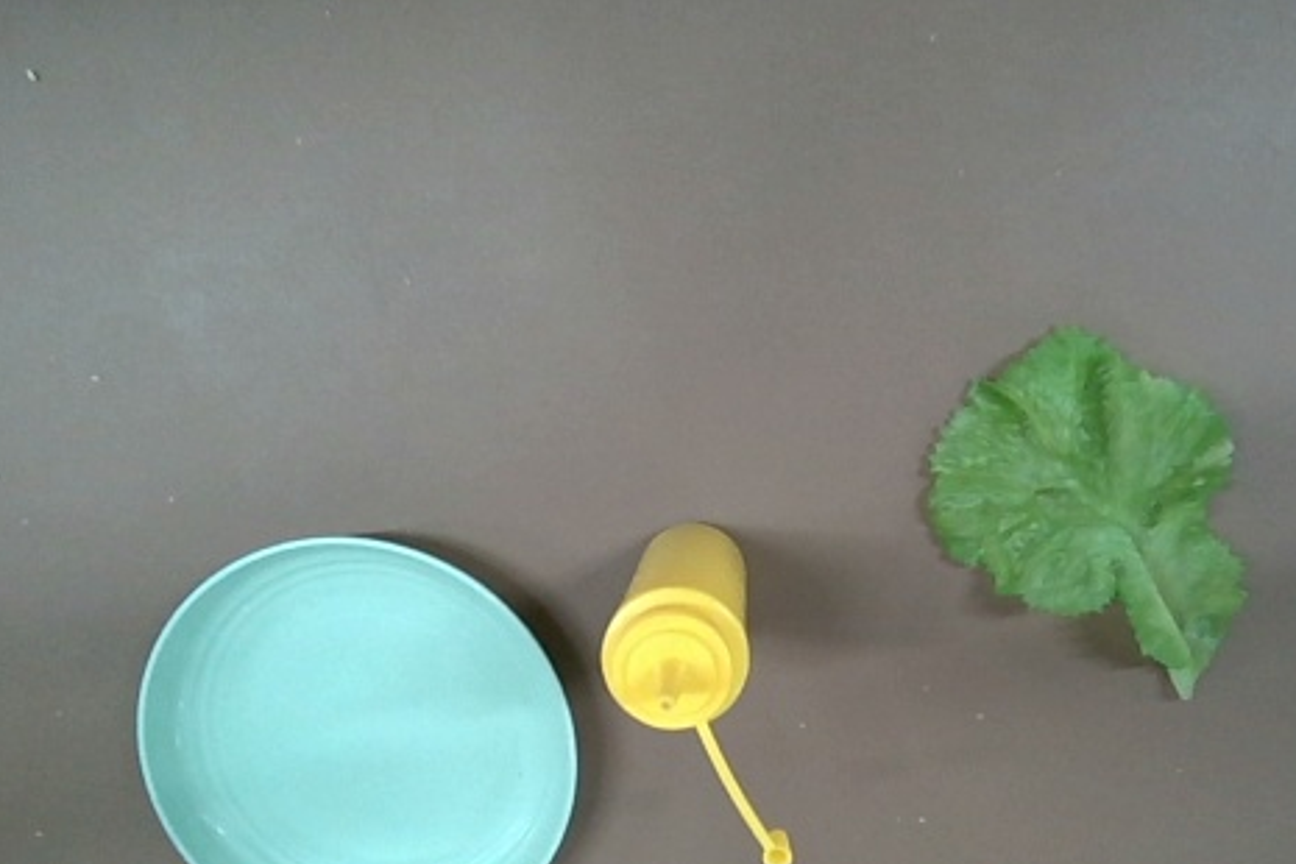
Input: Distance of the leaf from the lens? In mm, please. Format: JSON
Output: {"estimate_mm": 458}
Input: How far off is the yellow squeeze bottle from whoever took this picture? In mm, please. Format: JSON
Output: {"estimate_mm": 334}
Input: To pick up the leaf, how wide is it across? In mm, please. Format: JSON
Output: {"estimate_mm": 142}
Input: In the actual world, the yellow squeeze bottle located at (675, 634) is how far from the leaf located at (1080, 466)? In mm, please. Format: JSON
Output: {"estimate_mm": 214}
